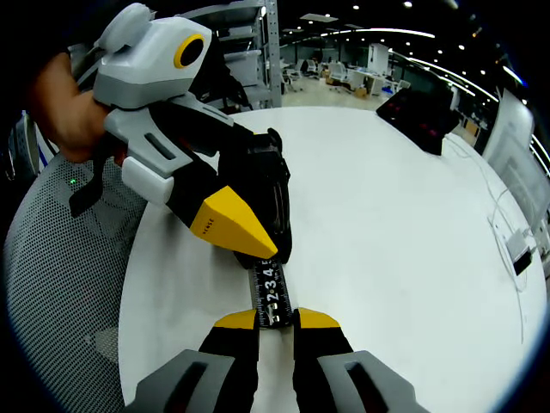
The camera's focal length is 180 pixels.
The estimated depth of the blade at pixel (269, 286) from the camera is 12 cm.
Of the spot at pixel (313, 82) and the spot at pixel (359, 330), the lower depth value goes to the spot at pixel (359, 330).
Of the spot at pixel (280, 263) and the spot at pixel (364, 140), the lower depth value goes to the spot at pixel (280, 263).
